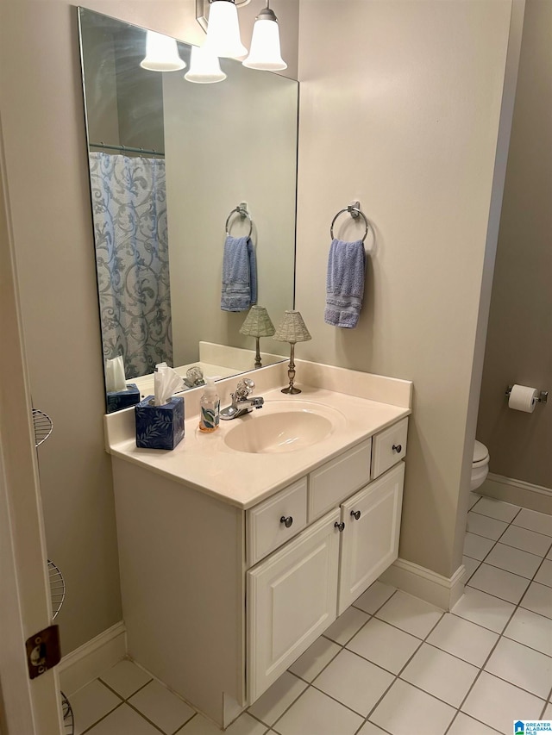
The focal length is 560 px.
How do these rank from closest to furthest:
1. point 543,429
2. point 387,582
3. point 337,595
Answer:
point 337,595 → point 387,582 → point 543,429

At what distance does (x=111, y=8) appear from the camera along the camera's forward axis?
151 centimetres

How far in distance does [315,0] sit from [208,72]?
0.57 metres

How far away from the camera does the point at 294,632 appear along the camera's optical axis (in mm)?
1674

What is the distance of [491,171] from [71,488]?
1636mm

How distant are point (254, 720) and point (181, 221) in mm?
1607

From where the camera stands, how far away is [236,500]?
139cm

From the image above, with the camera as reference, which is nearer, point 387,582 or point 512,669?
point 512,669

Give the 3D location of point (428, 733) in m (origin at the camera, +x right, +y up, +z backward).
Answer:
(0.45, -1.08, -1.63)

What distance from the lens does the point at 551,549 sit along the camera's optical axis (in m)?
2.58

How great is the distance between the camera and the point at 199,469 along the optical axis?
155cm

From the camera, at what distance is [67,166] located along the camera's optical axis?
150 centimetres

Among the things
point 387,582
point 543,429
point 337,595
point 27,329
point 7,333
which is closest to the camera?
point 7,333

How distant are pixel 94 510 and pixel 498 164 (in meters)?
1.69

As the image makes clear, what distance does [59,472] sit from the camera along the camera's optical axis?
1.62m

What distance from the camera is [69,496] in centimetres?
167

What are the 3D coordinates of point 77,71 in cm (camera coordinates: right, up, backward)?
(-53, 78, -147)

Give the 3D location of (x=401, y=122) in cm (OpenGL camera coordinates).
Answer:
(43, 85, -192)

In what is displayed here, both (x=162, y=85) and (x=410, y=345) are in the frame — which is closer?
(x=162, y=85)

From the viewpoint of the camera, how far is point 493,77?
171cm

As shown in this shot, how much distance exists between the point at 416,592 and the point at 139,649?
43.1 inches

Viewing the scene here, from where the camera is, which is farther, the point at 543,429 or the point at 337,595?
the point at 543,429

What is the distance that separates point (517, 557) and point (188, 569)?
64.7 inches
